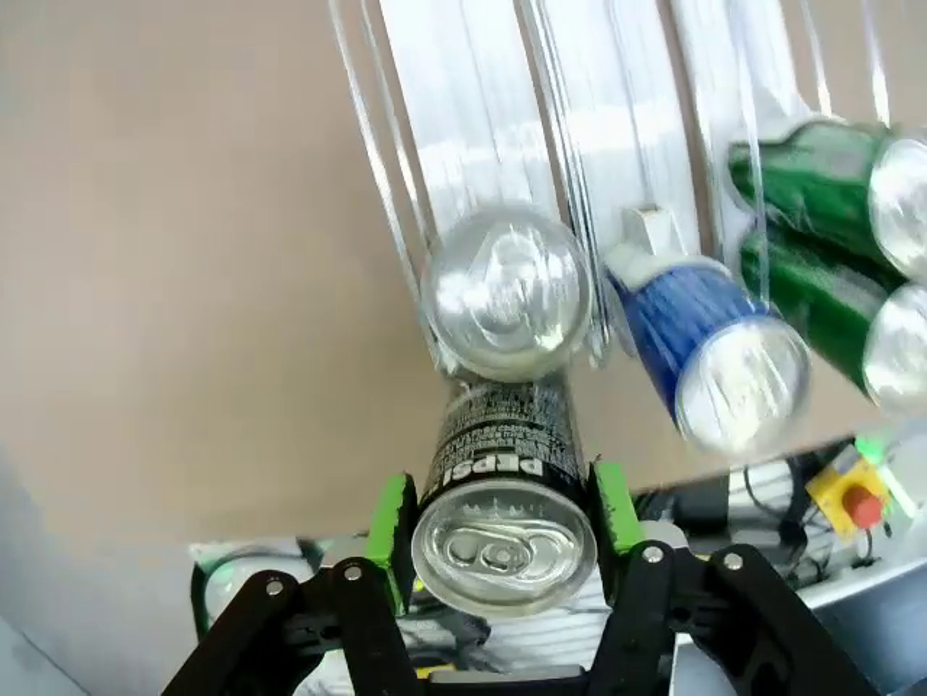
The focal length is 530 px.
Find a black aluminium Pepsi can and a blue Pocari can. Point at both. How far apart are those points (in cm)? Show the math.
Black aluminium Pepsi can: at (503, 543), depth ≈ 13.1 cm
Blue Pocari can: at (726, 363), depth ≈ 14.8 cm
Gap across the image ≈ 8.5 cm
Depth gap = 14.8 - 13.1 = 1.7 cm
Straight-line distance = √(gap across the image² + depth gap²) = √(8.5² + 1.7²) = 8.7 cm
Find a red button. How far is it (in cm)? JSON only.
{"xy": [863, 508], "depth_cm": 39.9}
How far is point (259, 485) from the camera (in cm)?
36.1
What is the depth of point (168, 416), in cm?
34.3
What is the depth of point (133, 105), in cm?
25.2
